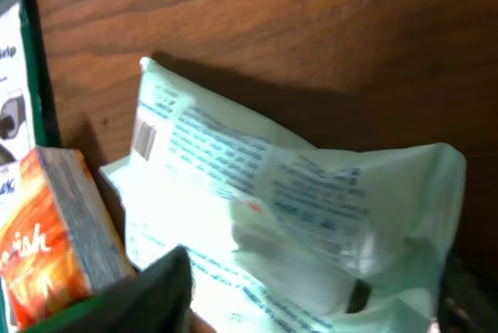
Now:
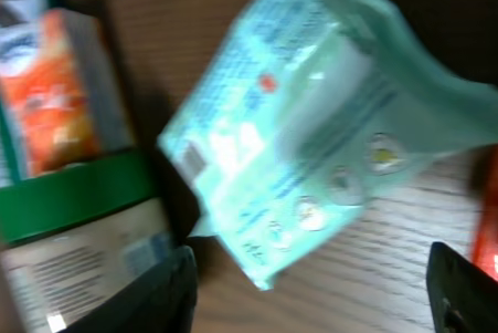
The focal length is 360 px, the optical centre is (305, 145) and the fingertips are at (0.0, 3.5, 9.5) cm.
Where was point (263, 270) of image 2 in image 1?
out of view
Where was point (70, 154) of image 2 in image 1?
[55, 301]
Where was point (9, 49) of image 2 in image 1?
out of view
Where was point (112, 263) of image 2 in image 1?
out of view
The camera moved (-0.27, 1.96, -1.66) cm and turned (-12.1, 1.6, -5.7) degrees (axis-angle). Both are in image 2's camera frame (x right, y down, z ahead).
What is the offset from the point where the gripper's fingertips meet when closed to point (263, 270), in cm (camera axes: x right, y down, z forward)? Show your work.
In image 1: out of view, so can't triangulate
Depth by eye ~ 13.7 cm
Right of the camera = (x - centre x) * depth / focal length = (263 - 305) * 13.7 / 360 = -1.6 cm
Down from the camera = (y - centre y) * depth / focal length = (270 - 145) * 13.7 / 360 = 4.8 cm
From the fingertips = (right, down, depth) - fingertips = (-1.6, 4.8, 13.7) - (0.0, 3.5, 9.5) = (-1.6, 1.3, 4.2) cm
Would closing now pinch that exact spot? no
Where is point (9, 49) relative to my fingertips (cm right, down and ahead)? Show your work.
In image 1: out of view, so can't triangulate
Depth by eye ~ 17.4 cm
Right of the camera ~ -14.6 cm
Down from the camera ~ -4.7 cm
From the fingertips = (right, down, depth) - fingertips = (-14.6, -4.7, 17.4) - (0.0, 3.5, 9.5) = (-14.6, -8.2, 7.9) cm
Would closing now pinch that exact spot? no
